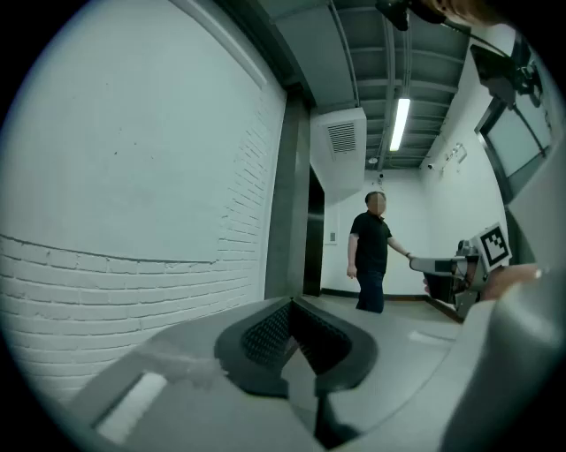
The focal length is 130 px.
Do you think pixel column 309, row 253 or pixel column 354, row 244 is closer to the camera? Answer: pixel column 354, row 244
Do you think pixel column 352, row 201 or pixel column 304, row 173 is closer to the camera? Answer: pixel column 304, row 173
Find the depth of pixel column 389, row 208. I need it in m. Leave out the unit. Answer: 2.70
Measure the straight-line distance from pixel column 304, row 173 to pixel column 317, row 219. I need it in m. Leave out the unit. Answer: 1.77
